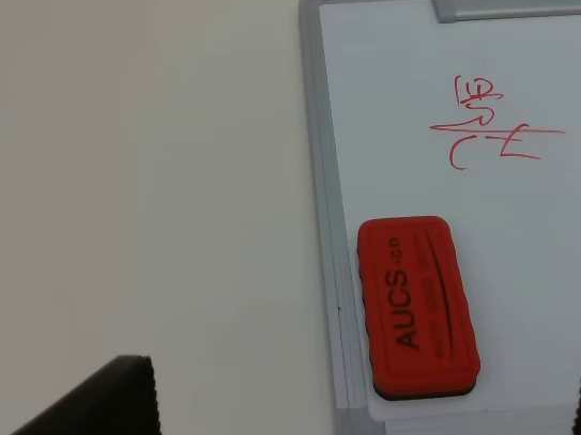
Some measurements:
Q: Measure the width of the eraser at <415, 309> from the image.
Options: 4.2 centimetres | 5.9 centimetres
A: 5.9 centimetres
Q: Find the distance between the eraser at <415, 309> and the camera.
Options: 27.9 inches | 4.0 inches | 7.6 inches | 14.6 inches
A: 14.6 inches
